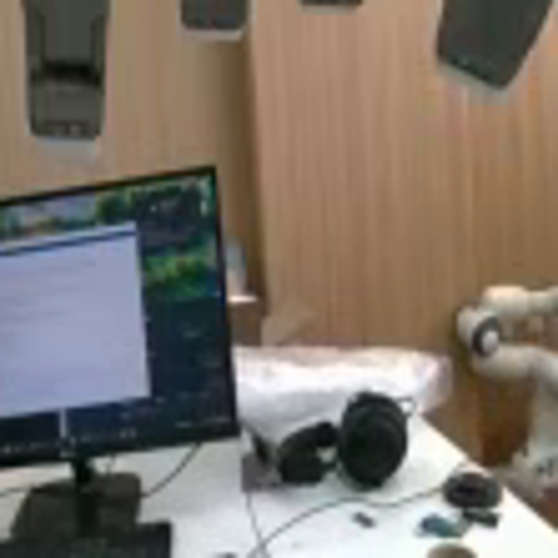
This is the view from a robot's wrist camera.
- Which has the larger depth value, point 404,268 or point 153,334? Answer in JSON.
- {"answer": "point 404,268"}
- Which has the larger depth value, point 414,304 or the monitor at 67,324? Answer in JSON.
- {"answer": "point 414,304"}
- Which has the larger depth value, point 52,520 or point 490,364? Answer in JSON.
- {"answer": "point 490,364"}
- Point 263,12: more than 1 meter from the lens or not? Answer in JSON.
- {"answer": true}
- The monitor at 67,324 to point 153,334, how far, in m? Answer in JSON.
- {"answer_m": 0.13}
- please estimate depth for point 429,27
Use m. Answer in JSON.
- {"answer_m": 2.77}
